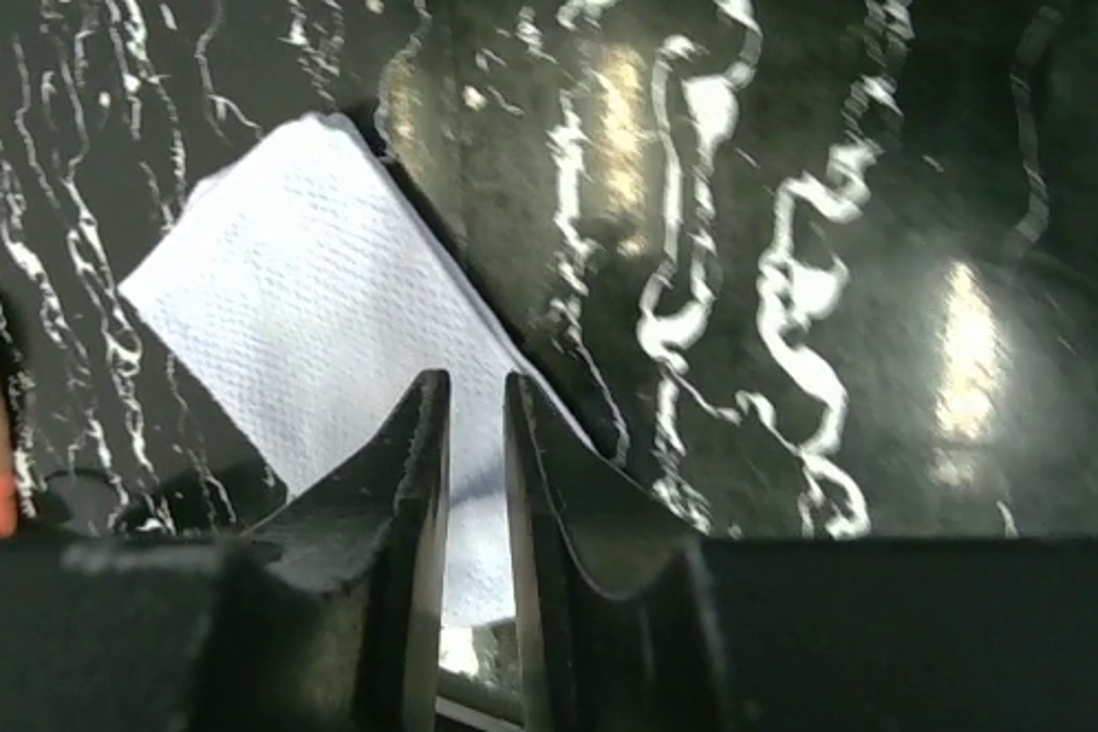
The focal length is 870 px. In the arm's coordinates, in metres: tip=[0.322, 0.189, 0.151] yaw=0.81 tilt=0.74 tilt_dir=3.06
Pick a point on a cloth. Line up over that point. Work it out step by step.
Cloth: pixel (303, 292)
Spot straight below the gripper: (708, 218)
Error right in the image ≈ -0.152 m
Error up in the image ≈ -0.044 m
Image right, in the arm's axes = (cos(yaw), sin(yaw)) = (cos(0.81), sin(0.81)) = (0.689, 0.724)
Image up, in the arm's axes = (-sin(yaw), cos(yaw)) = (-0.724, 0.689)
Move = error right * image right + error up * image up = -0.152 * (0.689, 0.724) + (-0.044) * (-0.724, 0.689) = (-0.073, -0.140) m
Goal = tip + move = (0.322, 0.189) + (-0.073, -0.140) = (0.249, 0.049) m
Distance to move = sqrt((-0.073)^2 + (-0.140)^2) = 0.158 m
Lined up before the move (within 0.02 m)? 0.158 >= 0.02, so no
